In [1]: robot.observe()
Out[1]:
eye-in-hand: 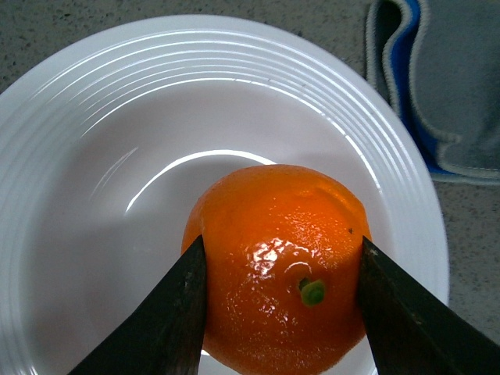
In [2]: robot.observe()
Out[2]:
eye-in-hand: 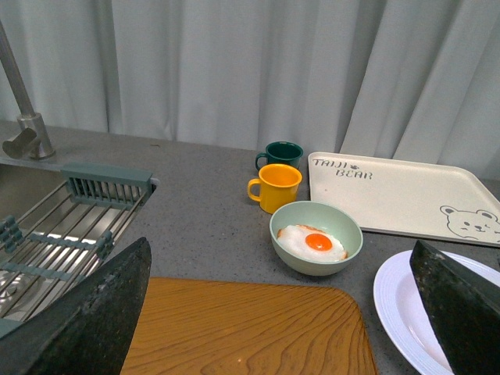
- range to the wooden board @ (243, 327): 36.1 cm
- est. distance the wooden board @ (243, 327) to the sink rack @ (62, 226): 44.7 cm
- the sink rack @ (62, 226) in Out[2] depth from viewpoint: 61.0 cm
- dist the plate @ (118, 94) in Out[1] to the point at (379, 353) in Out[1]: 13.1 cm
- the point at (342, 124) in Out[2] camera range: 71.6 cm
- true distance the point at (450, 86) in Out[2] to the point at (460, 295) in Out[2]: 67.7 cm
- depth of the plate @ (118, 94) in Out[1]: 12.8 cm
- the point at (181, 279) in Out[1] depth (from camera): 7.8 cm
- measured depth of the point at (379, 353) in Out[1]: 8.5 cm
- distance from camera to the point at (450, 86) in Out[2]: 61.2 cm
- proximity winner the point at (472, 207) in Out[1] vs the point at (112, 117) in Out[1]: the point at (112, 117) in Out[1]
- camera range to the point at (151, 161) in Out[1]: 14.8 cm
